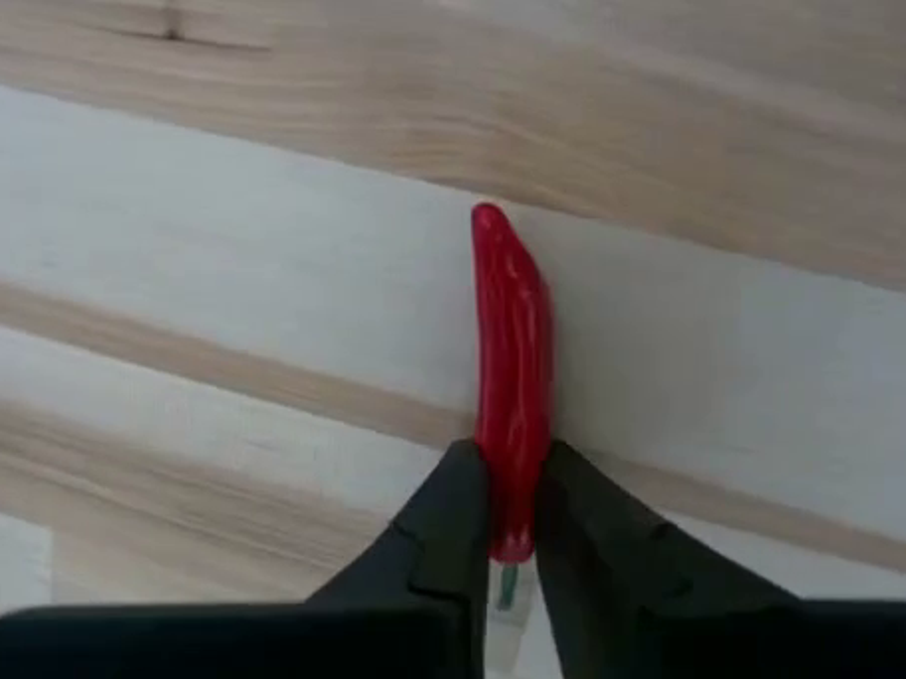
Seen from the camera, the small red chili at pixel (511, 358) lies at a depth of 9.5cm.
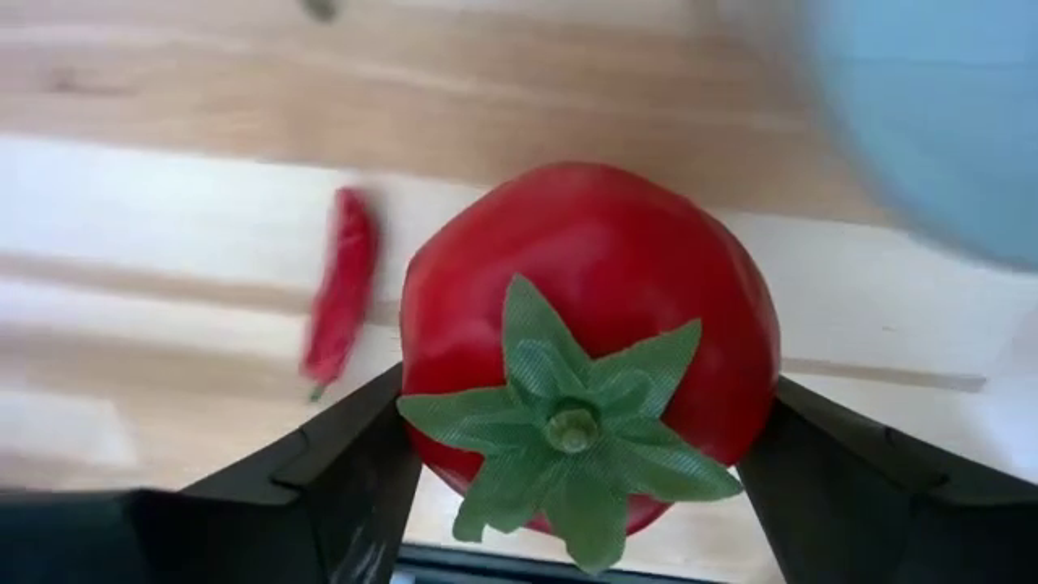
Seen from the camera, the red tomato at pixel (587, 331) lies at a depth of 7.3cm.
